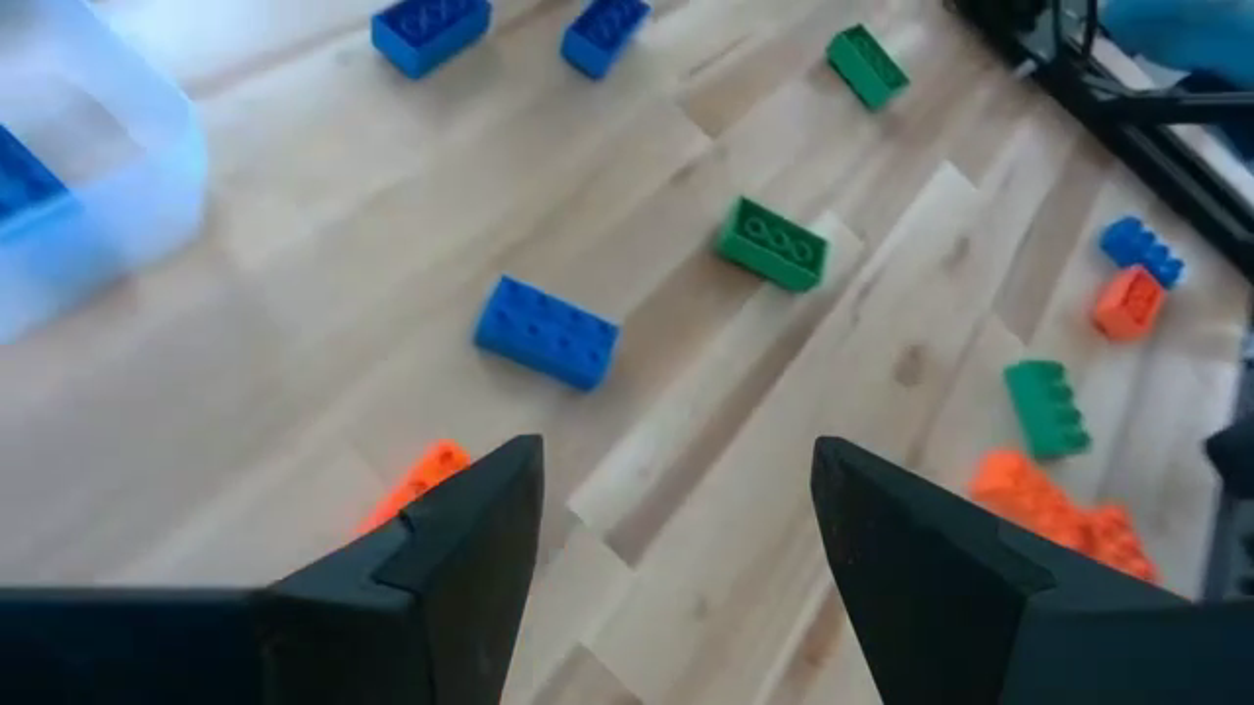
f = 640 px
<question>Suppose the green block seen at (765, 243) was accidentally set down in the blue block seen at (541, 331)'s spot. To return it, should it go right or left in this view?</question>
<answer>right</answer>
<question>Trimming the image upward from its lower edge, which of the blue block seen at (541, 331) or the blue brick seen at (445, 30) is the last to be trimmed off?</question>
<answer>the blue brick</answer>
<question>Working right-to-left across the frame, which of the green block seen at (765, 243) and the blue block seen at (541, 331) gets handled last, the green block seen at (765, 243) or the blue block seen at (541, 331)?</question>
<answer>the blue block</answer>
